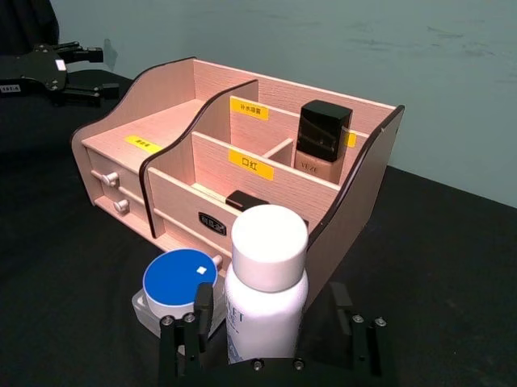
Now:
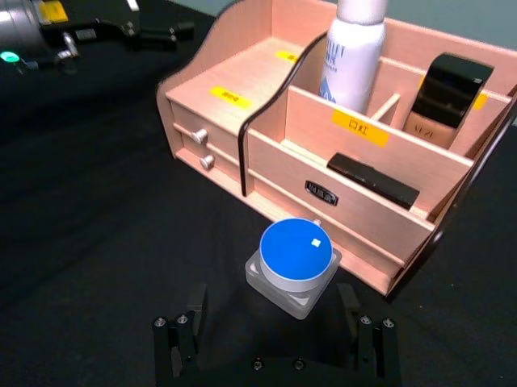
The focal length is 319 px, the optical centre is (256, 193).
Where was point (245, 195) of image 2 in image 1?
[154, 237]
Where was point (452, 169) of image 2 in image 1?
[327, 196]
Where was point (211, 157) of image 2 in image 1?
[125, 201]
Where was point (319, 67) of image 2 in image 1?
[226, 119]
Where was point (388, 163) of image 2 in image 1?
[278, 196]
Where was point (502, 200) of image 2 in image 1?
[403, 237]
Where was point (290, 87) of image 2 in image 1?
[193, 132]
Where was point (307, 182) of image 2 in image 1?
[199, 214]
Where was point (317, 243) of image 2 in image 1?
[203, 270]
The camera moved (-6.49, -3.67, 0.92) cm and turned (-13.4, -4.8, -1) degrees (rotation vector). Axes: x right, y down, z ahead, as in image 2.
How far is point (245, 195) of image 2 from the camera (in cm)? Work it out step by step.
In image 1: (154, 237)
Lens distortion: small
With the camera's turn undone = (154, 237) rotated by (13.4, 4.8, 1) degrees = (183, 160)
Disparity in x = 183 - 245 = -62 px
Pixels from centre = 183 - 256 = -73 px
Depth = (focal length · move right - pixels from centre · move ahead) / disparity = (319 · (-6.49) - (-73) · 0.92) / (-62) = (-2070.31 - (-67.16)) / (-62) = -2003.15 / (-62) = 32.3 cm
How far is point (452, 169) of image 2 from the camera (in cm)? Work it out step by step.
In image 1: (327, 196)
Lens distortion: small
With the camera's turn undone = (327, 196) rotated by (13.4, 4.8, 1) degrees = (359, 121)
Disparity in x = 359 - 452 = -93 px
Pixels from centre = 359 - 256 = 103 px
Depth = (focal length · move right - pixels from centre · move ahead) / disparity = (319 · (-6.49) - 103 · 0.92) / (-93) = (-2070.31 - 94.76) / (-93) = -2165.07 / (-93) = 23.3 cm
